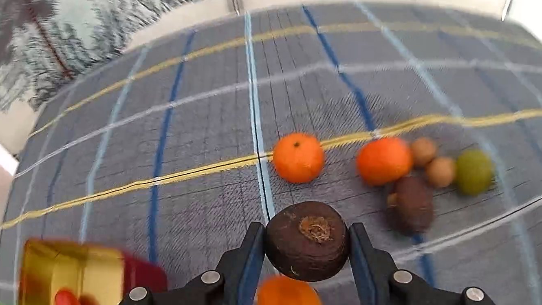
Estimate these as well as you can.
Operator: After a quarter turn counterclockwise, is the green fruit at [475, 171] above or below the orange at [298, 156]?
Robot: Above
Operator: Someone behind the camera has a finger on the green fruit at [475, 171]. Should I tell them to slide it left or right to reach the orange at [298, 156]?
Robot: Left
